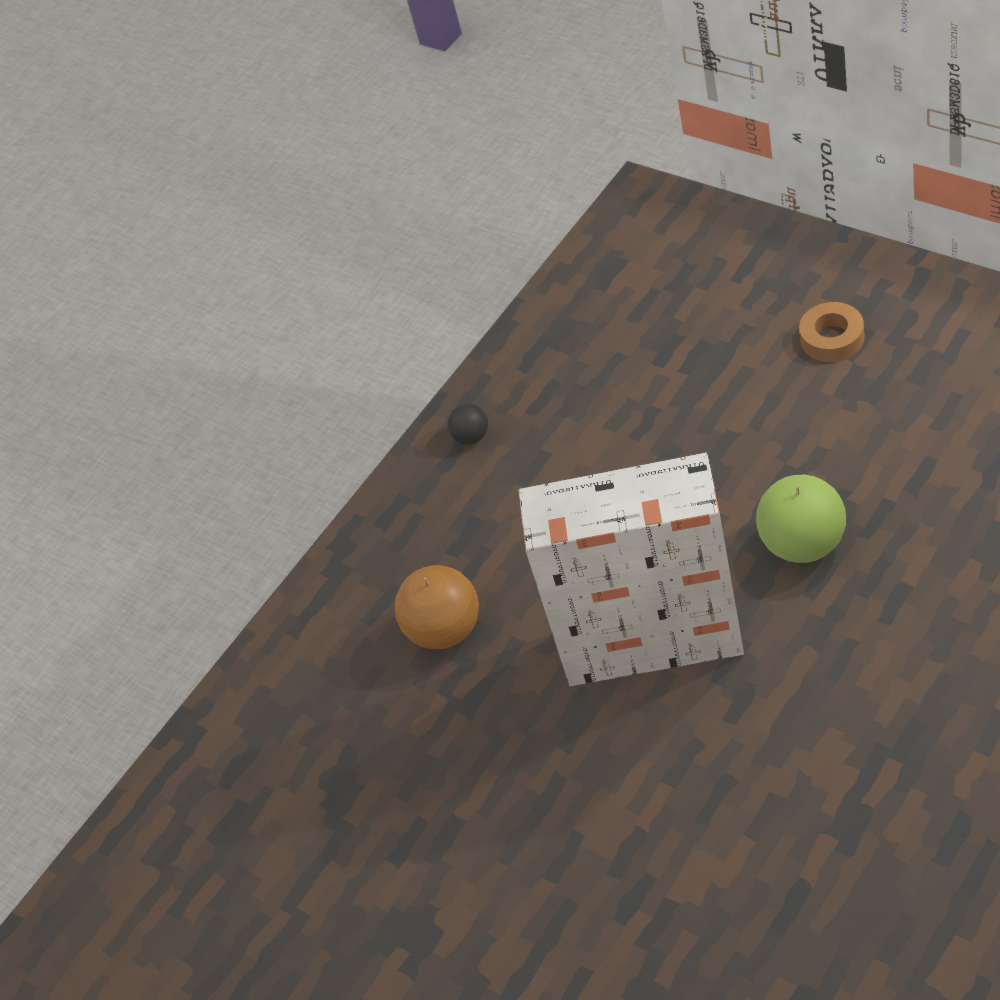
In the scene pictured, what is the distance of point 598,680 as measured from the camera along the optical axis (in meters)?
1.542

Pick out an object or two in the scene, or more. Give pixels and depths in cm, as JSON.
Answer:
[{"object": "ball", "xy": [467, 424], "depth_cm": 171.1}, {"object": "box", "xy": [632, 569], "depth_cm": 142.0}]

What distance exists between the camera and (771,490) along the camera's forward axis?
61.10 inches

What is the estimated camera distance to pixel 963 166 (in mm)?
1838

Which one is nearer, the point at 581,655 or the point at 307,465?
the point at 581,655

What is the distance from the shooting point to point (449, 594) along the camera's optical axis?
1.553 metres

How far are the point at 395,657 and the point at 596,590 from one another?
0.816ft

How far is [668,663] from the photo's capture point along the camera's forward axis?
5.022ft

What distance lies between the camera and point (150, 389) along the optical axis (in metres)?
2.857

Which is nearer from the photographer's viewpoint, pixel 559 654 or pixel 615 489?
pixel 615 489

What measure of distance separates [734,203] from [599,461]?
0.363 m

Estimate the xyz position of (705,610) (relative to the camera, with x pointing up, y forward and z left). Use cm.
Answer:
(-9.2, 147.3, -17.1)

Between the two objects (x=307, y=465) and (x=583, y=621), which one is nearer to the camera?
(x=583, y=621)

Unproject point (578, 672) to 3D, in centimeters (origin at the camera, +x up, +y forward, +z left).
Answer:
(-14.9, 153.0, -6.8)

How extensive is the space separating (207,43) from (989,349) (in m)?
2.140

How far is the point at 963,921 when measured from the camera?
1.347m

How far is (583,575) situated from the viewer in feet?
4.662

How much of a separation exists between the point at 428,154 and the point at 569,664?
173.4 centimetres
